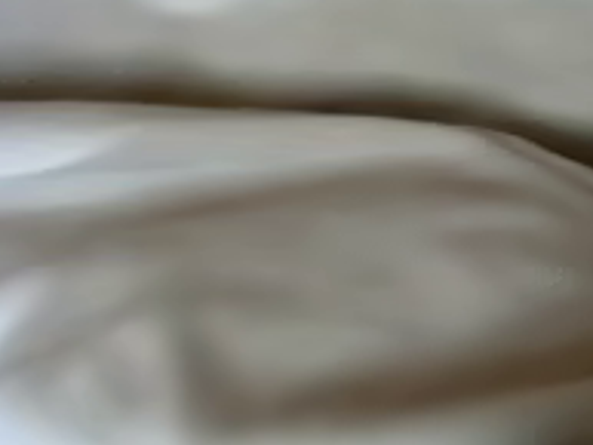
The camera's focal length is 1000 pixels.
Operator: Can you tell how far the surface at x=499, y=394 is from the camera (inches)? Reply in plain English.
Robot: Seen from the camera, the surface at x=499, y=394 lies at a depth of 4.4 inches.
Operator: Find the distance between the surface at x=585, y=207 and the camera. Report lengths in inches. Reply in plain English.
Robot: The image puts the surface at x=585, y=207 at a depth of 4.3 inches.
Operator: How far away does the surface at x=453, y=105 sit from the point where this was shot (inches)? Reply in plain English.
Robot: The surface at x=453, y=105 lies at roughly 4.7 inches from the camera.
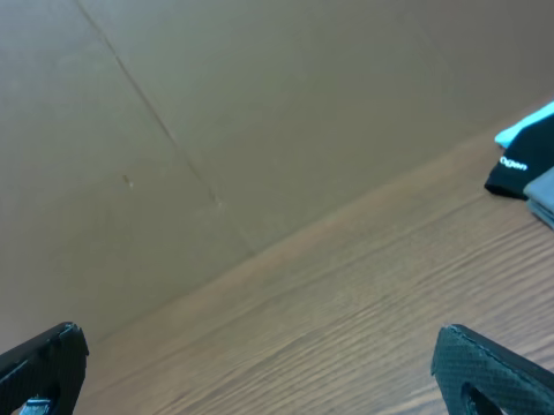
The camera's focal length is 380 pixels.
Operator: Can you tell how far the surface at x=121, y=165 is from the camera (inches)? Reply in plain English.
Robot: Seen from the camera, the surface at x=121, y=165 lies at a depth of 23.1 inches.
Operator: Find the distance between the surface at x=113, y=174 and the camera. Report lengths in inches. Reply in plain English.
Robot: The image puts the surface at x=113, y=174 at a depth of 23.3 inches.
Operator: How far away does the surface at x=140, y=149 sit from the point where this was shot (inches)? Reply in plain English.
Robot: The surface at x=140, y=149 lies at roughly 22.8 inches from the camera.
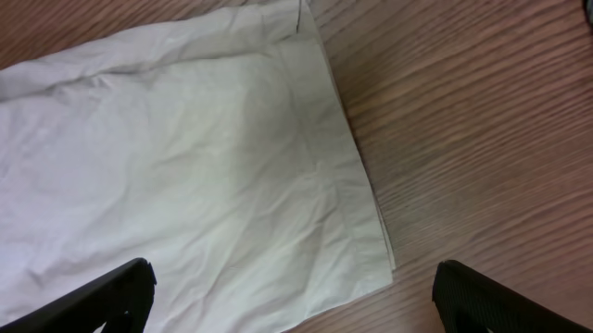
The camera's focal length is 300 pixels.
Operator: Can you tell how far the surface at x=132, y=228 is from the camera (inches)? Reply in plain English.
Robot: Seen from the camera, the surface at x=132, y=228 lies at a depth of 11.1 inches.
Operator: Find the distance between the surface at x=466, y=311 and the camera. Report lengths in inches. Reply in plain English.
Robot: The image puts the surface at x=466, y=311 at a depth of 3.1 inches.
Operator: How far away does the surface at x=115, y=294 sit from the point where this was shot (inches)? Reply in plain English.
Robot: The surface at x=115, y=294 lies at roughly 3.0 inches from the camera.
